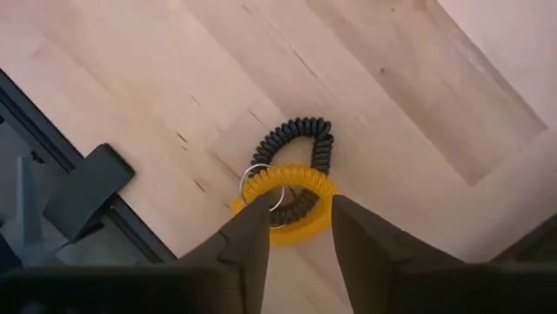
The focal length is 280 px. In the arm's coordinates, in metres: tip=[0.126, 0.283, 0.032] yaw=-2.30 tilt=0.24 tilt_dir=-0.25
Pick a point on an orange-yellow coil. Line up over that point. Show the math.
Orange-yellow coil: pixel (294, 175)
Where the gripper would land: (304, 188)
Offset right in the image ≈ -0.005 m
Offset up in the image ≈ 0.007 m
Image right, in the arm's axes = (cos(yaw), sin(yaw)) = (cos(-2.30), sin(-2.30)) = (-0.666, -0.746)
Image up, in the arm's axes = (-sin(yaw), cos(yaw)) = (0.746, -0.666)
Move = offset right · image right + offset up · image up = -0.005 · (-0.666, -0.746) + 0.007 · (0.746, -0.666) = (0.009, -0.001) m
New position = tip + move = (0.126, 0.283) + (0.009, -0.001) = (0.135, 0.282) m
Length of the move = √(0.009² + (-0.001)²) = 0.009 m
Lined up before the move (within 0.02 m)? 0.009 < 0.02, so yes
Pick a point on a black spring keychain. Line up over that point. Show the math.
Black spring keychain: pixel (308, 126)
Where the gripper would land: (304, 188)
Offset right in the image ≈ 0.002 m
Offset up in the image ≈ 0.030 m
Image right, in the arm's axes = (cos(yaw), sin(yaw)) = (cos(-2.30), sin(-2.30)) = (-0.666, -0.746)
Image up, in the arm's axes = (-sin(yaw), cos(yaw)) = (0.746, -0.666)
Move = offset right · image right + offset up · image up = 0.002 · (-0.666, -0.746) + 0.030 · (0.746, -0.666) = (0.021, -0.021) m
New position = tip + move = (0.126, 0.283) + (0.021, -0.021) = (0.147, 0.262) m
Length of the move = √(0.021² + (-0.021)²) = 0.030 m
Lined up before the move (within 0.02 m)? 0.030 ≥ 0.02, so no
